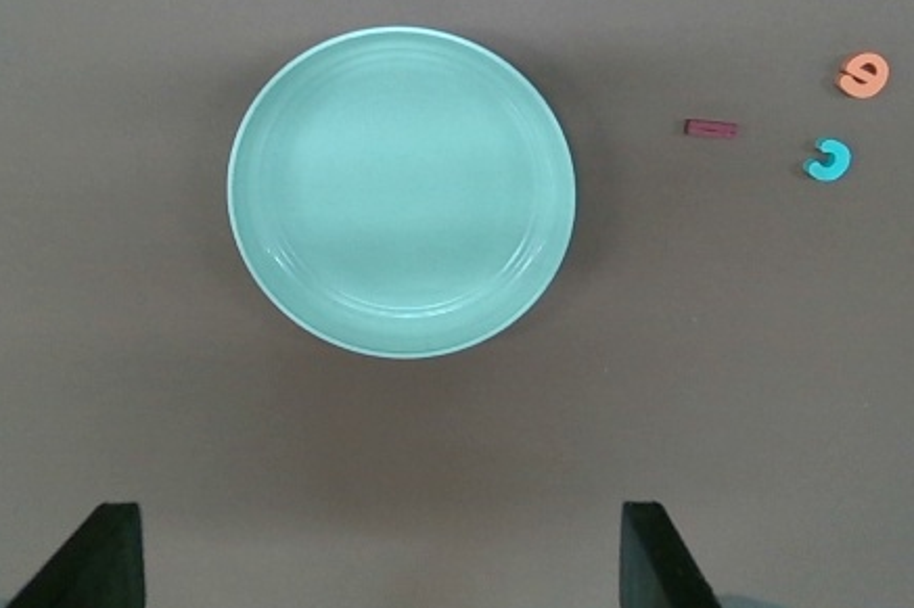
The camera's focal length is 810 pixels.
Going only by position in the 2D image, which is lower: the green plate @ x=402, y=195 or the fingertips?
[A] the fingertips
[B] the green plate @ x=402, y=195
A
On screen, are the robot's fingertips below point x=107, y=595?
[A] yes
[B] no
B
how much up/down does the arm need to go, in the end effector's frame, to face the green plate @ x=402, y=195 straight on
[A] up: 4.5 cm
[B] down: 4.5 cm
A
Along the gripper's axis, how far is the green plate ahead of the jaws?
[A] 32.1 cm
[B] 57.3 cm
A
